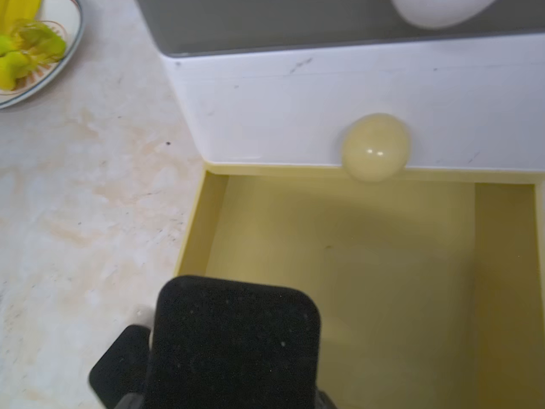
[request] What's the length of the vector from the black box at 231,375 to the surface at 51,193?
[reply] 29.1 centimeters
[request] Looking at this photo, what's the depth of the surface at 542,299?
[reply] 16.3 centimeters
[request] Give me the depth of the black box at 231,375.
[reply] 8.1 centimeters
[request] depth of the surface at 420,163
[reply] 16.8 centimeters
[request] Tell me the distance between the camera and the surface at 436,95.
[reply] 13.1 centimeters
[request] please estimate depth for the surface at 51,193
[reply] 26.6 centimeters
[request] how far is it the surface at 436,95 to the surface at 543,10
[reply] 3.3 centimeters
